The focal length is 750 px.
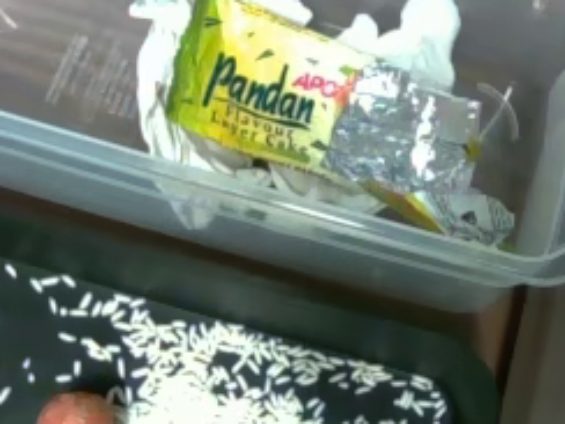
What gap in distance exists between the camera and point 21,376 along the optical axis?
29.7 cm

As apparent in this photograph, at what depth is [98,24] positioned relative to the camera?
0.351m

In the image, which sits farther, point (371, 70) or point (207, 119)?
point (371, 70)

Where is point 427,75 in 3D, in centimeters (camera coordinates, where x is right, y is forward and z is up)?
(6.0, 30.6, 5.6)

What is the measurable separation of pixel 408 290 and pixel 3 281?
15.8 cm

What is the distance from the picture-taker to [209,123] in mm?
274

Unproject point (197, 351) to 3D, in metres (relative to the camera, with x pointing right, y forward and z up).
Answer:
(-0.032, 0.296, -0.054)

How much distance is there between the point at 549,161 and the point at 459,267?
0.090m

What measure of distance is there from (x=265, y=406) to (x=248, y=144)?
0.324 ft

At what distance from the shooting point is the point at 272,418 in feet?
0.938

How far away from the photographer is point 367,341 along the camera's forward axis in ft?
0.951

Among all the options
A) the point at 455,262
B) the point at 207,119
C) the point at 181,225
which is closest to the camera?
the point at 455,262

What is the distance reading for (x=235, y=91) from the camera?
282 millimetres

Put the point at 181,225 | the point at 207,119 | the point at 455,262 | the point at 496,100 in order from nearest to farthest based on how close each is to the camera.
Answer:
the point at 455,262 → the point at 207,119 → the point at 181,225 → the point at 496,100

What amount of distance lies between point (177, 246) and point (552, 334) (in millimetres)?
156

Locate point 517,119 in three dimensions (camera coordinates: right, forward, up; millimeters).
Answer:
(103, 321, 41)

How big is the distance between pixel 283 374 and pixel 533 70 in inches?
6.43

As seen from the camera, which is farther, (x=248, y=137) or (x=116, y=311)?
(x=116, y=311)

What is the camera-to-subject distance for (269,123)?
284mm

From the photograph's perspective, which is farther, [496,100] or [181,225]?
[496,100]

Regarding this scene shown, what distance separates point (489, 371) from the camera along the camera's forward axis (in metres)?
0.271

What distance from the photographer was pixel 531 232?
10.49 inches

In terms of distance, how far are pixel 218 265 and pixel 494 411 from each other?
4.71 inches
